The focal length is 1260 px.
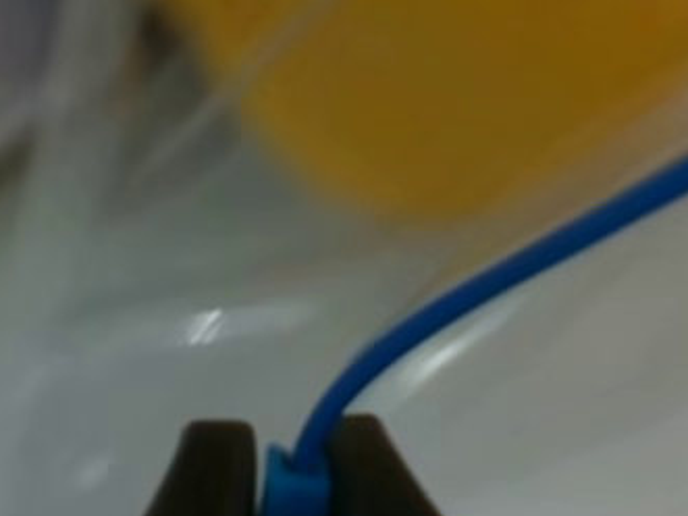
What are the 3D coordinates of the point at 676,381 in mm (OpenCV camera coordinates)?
(48, 18, 188)

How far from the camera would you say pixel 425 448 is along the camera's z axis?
20.0 centimetres

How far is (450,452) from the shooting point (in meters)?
0.198

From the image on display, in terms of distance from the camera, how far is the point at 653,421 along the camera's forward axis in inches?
7.40

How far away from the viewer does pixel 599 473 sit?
0.623 ft

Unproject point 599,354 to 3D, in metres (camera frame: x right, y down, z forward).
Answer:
(0.038, 0.014, 0.192)

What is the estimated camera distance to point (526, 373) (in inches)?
7.69

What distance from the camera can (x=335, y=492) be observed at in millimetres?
107

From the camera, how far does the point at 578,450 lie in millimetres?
191

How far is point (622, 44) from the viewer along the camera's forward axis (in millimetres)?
158

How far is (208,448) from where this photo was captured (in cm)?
11.3
